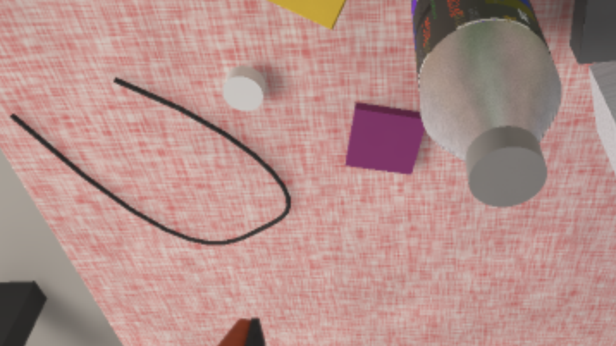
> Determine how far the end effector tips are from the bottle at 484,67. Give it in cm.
14.0 cm.
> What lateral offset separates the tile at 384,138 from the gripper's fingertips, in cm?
Left by 2.5 cm.
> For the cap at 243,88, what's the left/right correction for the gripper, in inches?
Left by 4.4 in.
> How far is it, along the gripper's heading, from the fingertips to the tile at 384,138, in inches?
10.2 in.
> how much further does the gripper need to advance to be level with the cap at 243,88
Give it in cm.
24.8 cm.
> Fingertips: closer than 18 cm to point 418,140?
No.
